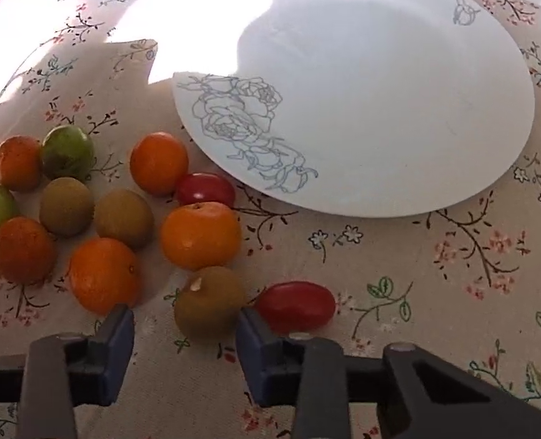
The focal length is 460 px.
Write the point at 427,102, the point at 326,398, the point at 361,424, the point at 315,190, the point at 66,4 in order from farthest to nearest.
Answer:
the point at 66,4
the point at 427,102
the point at 315,190
the point at 361,424
the point at 326,398

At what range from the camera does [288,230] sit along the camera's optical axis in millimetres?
209

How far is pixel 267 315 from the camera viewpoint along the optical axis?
175mm

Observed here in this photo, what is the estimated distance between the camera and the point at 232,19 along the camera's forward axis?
0.274 metres

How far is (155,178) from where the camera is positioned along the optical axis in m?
0.210

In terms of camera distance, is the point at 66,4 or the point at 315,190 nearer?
the point at 315,190

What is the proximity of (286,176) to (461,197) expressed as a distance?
0.080 metres

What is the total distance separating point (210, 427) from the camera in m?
0.162

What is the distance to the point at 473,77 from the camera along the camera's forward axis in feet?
0.783

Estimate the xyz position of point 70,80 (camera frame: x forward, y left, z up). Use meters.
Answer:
(0.277, 0.130, 0.093)

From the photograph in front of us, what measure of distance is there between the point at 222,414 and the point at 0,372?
10.4cm

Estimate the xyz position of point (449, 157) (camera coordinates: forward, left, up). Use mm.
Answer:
(211, -87, 28)

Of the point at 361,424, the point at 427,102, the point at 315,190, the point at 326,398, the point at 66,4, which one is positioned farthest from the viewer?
the point at 66,4

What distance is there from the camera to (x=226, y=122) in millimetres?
229

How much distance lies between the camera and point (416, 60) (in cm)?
25.2

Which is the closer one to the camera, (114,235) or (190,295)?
(190,295)

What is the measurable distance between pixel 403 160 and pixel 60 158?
0.169 metres

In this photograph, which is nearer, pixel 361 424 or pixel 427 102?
pixel 361 424

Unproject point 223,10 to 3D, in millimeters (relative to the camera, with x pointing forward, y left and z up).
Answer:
(277, 26, 134)

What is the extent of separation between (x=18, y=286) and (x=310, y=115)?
0.171 m

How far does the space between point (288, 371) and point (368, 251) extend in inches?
4.44

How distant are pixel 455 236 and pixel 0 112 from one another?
0.941 ft

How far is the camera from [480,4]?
28.1cm
